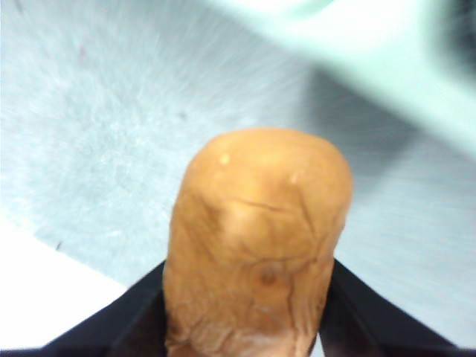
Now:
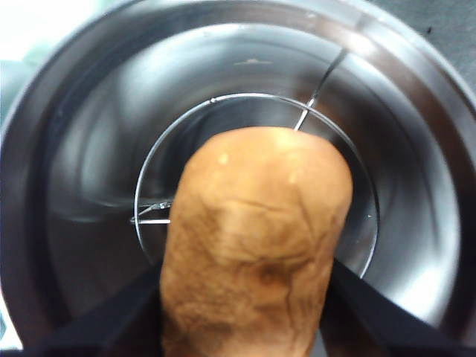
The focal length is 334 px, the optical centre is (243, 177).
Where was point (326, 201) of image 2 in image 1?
moved
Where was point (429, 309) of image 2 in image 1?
out of view
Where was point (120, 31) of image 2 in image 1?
out of view
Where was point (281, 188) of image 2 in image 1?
moved
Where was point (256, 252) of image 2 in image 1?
moved
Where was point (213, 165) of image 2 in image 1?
moved
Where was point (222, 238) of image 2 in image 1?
moved
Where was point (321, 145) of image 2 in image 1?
moved
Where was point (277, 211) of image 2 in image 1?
moved
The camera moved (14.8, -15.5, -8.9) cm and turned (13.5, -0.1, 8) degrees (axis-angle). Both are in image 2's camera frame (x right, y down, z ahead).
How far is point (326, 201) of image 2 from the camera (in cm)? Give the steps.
Match in image 1: it moved, so can't triangulate
Depth by eye: about 8.2 cm
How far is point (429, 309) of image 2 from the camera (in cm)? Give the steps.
Match in image 1: out of view, so can't triangulate
Depth by eye: about 12.0 cm
